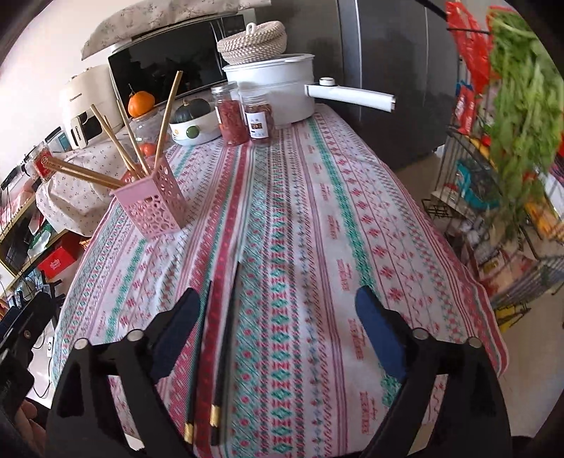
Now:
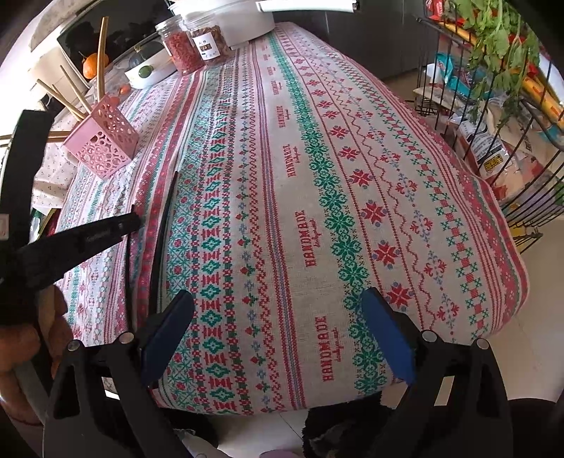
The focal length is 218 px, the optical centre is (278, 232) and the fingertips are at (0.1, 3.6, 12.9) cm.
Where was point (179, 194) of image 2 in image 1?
[243, 285]
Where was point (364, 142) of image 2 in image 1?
[398, 262]
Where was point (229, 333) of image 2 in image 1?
[296, 404]
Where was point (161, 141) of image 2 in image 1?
[214, 220]
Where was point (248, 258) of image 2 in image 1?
[314, 352]
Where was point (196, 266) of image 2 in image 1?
[266, 353]
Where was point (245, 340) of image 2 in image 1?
[309, 408]
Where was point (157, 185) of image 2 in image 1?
[215, 268]
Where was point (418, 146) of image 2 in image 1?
[437, 265]
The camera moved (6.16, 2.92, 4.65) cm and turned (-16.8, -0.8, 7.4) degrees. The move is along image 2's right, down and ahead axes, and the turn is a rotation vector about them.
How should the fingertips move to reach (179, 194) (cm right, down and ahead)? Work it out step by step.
Match in image 1: (243, 285)
Lens distortion: too large to triangulate
Depth ≈ 18.5 cm
Right of the camera ≈ -9.2 cm
Down from the camera ≈ -3.6 cm
Offset = (right, down, depth) - fingertips = (-9.2, -3.6, 18.5) - (0.1, 3.6, 12.9) = (-9.3, -7.2, 5.6) cm
Between the fingers? no
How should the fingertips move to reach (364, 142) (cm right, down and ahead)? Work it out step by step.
Match in image 1: (398, 262)
Lens distortion: too large to triangulate
Depth ≈ 16.0 cm
Right of the camera ≈ 7.2 cm
Down from the camera ≈ -7.5 cm
Offset = (right, down, depth) - fingertips = (7.2, -7.5, 16.0) - (0.1, 3.6, 12.9) = (7.1, -11.1, 3.1) cm
Between the fingers? no
